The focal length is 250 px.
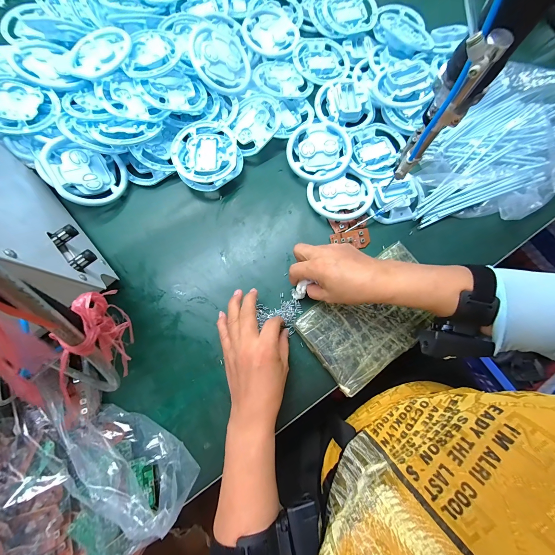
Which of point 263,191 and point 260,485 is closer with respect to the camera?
point 260,485

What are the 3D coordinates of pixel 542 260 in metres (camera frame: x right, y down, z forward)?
(1.069, -0.069, 1.025)

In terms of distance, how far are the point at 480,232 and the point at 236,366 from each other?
435 mm

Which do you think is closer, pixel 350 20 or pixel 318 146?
pixel 318 146

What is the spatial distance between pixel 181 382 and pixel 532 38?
940 mm

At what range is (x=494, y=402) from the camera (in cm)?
19.4

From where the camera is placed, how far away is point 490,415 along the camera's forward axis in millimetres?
188

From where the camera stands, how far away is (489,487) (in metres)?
0.17

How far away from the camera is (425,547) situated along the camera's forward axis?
0.16 meters

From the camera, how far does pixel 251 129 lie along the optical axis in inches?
17.02

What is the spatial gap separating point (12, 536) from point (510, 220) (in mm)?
766

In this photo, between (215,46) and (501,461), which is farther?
(215,46)

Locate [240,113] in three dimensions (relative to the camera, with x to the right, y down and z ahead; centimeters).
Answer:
(-6.4, -28.1, 43.6)

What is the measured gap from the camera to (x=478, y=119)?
453 millimetres

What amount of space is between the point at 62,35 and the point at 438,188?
66.4 centimetres

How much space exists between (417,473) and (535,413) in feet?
0.30

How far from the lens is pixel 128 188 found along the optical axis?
16.79 inches

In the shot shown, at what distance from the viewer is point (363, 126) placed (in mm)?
438

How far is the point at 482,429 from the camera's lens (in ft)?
0.61

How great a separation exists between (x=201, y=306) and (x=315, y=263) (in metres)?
0.19

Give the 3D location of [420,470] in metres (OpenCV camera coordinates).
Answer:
(0.111, 0.150, 0.198)

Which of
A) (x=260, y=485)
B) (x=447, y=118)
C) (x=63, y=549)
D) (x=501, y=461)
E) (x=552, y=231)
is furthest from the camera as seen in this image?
(x=552, y=231)

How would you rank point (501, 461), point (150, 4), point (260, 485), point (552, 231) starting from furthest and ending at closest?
point (552, 231) > point (150, 4) > point (260, 485) > point (501, 461)
